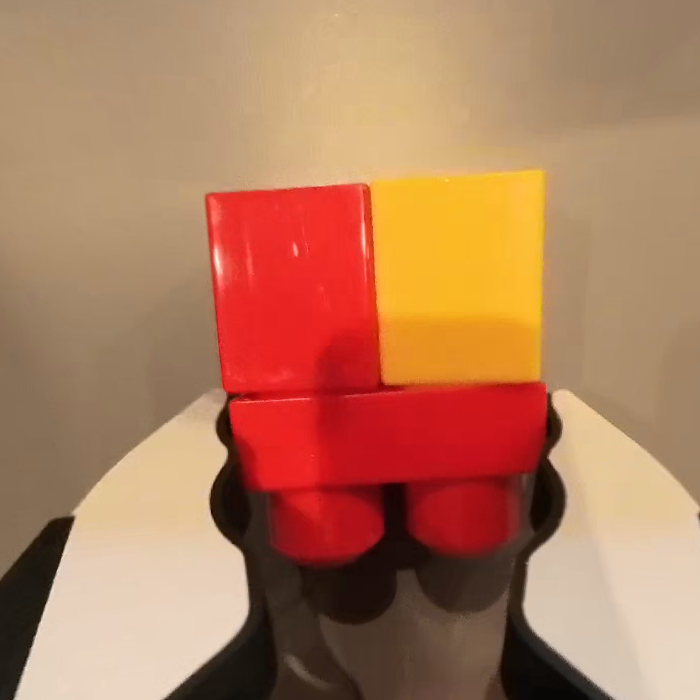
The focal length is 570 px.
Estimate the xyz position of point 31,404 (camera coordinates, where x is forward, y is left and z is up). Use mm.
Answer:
(157, 82, -17)

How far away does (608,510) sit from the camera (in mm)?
84

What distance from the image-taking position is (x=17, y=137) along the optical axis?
149 mm

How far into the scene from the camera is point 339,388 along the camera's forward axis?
11.3 cm

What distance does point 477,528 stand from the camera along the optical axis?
0.12 m

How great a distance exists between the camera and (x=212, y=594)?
74 mm

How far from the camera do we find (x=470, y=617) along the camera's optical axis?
6.03 inches

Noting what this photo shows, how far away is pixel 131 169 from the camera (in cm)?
14.8

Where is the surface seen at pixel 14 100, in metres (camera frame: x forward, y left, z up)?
(0.148, 0.075, 0.054)

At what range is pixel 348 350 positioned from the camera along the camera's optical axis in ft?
0.37

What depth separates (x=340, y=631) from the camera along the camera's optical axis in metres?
0.16
